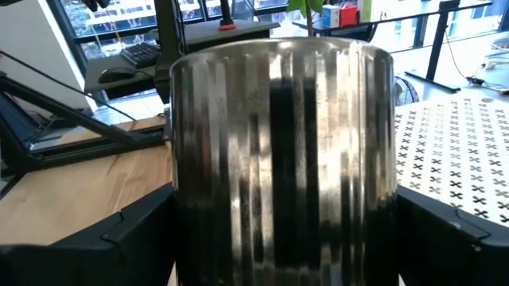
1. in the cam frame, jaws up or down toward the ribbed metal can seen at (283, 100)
up
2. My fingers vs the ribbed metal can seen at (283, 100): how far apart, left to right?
0.2 in left
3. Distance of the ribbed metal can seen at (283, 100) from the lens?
2.5 in
